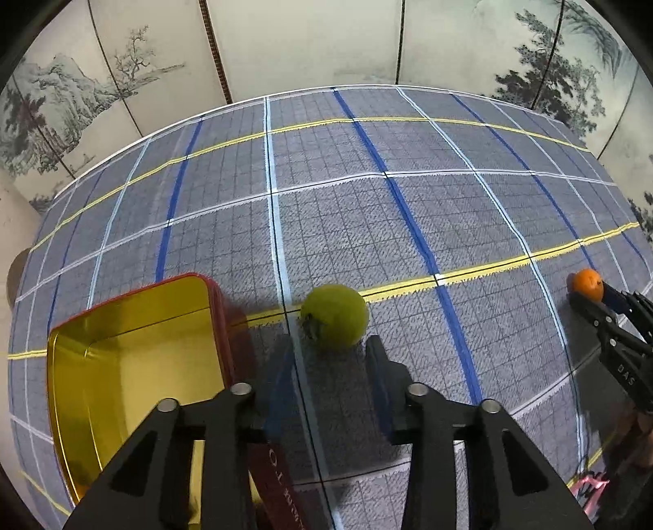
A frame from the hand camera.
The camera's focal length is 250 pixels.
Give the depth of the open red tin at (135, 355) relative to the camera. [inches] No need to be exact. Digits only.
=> 6
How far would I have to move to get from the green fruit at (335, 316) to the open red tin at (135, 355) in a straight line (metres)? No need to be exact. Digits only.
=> 0.16
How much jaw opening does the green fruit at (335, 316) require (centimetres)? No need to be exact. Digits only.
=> 4
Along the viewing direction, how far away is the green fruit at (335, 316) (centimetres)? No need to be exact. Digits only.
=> 12
